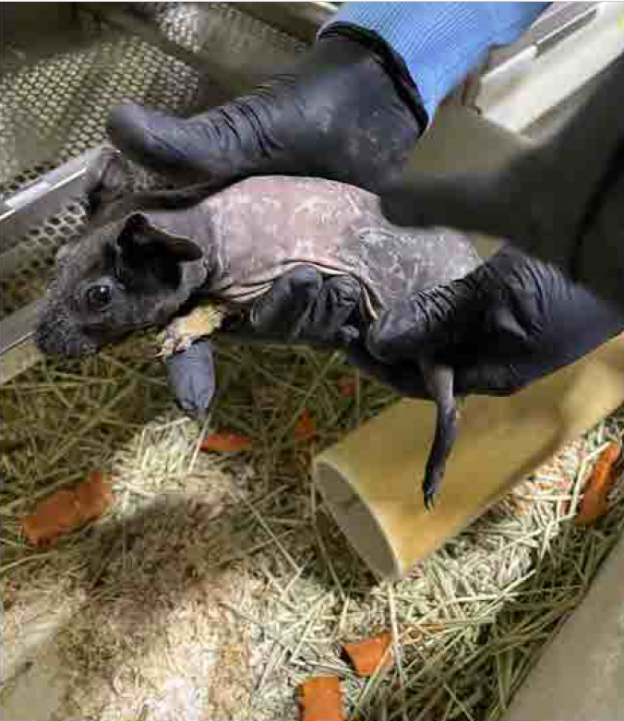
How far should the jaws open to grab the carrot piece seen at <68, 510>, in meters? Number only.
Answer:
0.022
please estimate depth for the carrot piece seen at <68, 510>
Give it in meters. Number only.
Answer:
0.671
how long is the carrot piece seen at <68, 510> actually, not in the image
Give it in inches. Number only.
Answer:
2.0
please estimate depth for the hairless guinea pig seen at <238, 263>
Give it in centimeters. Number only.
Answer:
50.9
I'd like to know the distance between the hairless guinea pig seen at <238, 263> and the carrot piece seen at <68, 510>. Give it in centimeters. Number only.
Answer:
22.3
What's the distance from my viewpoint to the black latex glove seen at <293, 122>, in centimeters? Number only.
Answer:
52.4
